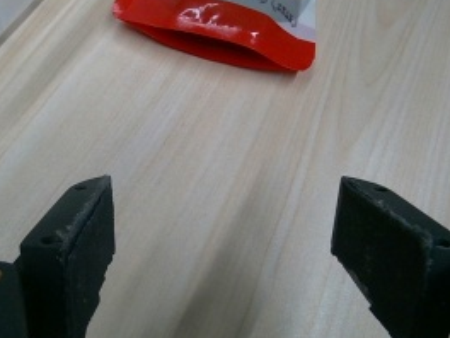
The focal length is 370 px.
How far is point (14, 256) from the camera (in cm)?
12.7
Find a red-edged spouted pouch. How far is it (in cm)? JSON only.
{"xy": [236, 19], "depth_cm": 15.8}
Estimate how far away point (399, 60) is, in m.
0.184
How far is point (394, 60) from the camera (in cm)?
18.4
